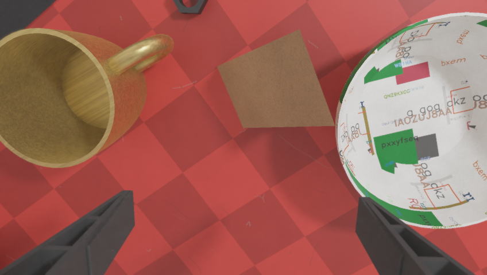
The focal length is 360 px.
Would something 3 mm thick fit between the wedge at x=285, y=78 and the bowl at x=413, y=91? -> Yes.
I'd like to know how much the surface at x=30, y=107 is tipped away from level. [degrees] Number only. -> 86
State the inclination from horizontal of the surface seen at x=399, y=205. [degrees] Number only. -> 77
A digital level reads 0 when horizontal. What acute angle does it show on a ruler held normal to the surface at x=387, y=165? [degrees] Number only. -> 41
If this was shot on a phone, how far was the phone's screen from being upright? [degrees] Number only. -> 75
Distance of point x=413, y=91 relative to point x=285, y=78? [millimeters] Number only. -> 98
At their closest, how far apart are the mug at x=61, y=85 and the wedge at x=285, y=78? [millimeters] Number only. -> 33
